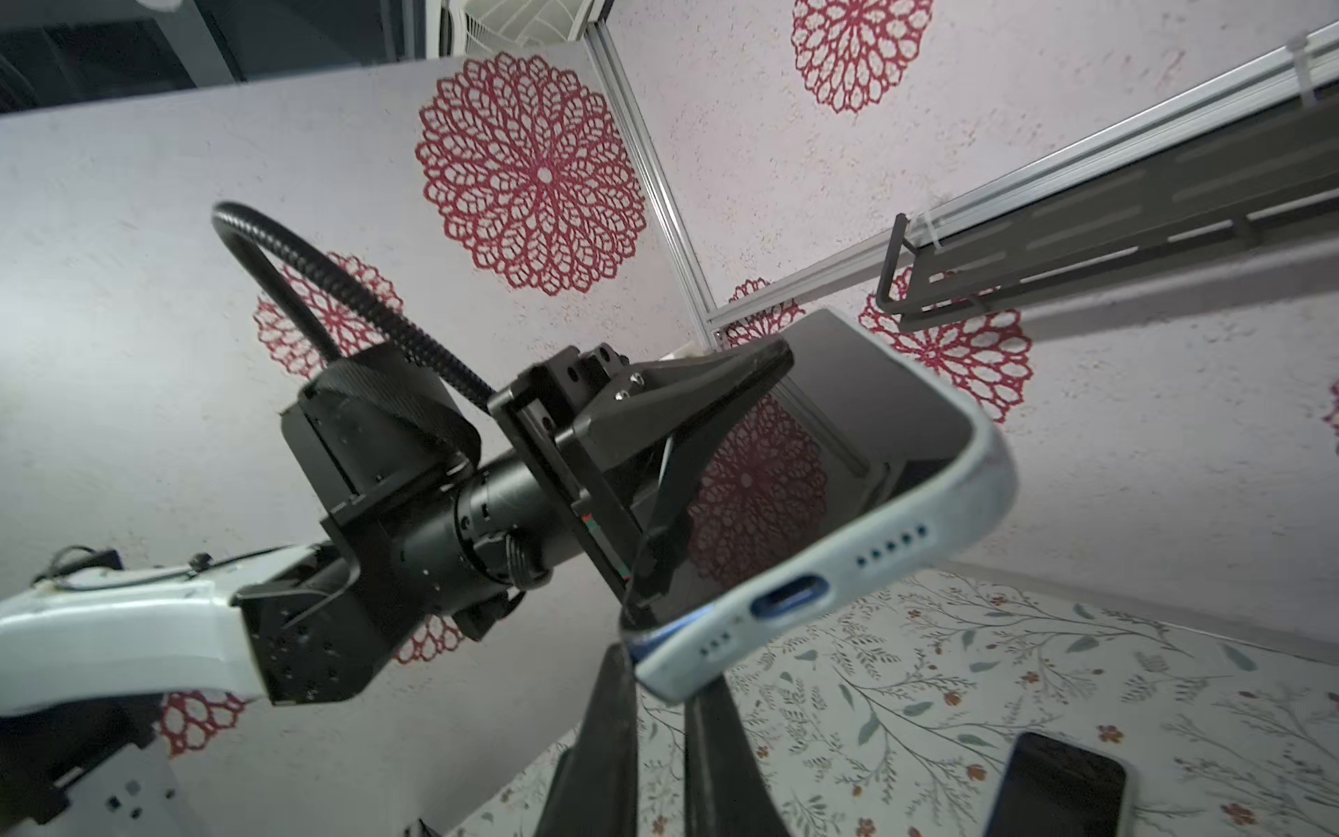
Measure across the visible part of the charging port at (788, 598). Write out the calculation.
Actual size ≈ 1.3 cm
Edges: (754, 615), (825, 581)
Apparent size = √((825 − 754)² + (615 − 581)²) = 79 px
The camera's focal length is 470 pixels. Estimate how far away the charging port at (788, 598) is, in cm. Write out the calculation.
Depth = focal length × actual size ÷ apparent size = 470 × 1.3 ÷ 79 = 7.7 cm
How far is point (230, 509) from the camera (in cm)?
57.9
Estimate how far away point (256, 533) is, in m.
0.588
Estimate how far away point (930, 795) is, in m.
0.400
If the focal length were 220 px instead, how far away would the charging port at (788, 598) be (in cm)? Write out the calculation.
Depth = focal length × actual size ÷ apparent size = 220 × 1.3 ÷ 79 = 3.6 cm
